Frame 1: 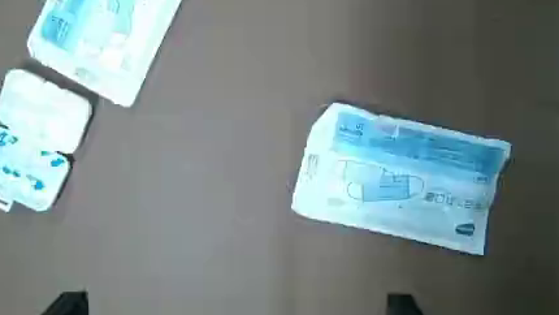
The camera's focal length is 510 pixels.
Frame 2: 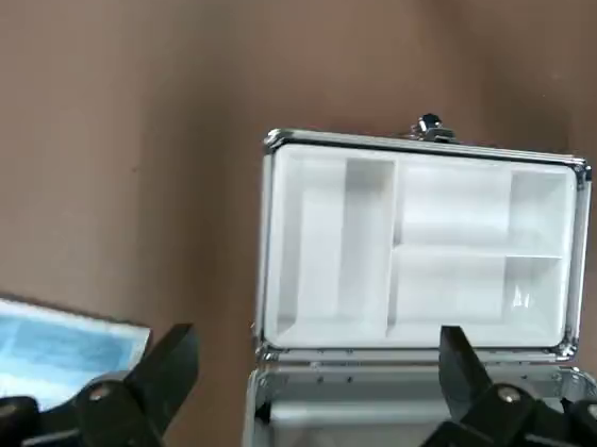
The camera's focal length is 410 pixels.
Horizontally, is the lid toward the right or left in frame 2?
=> right
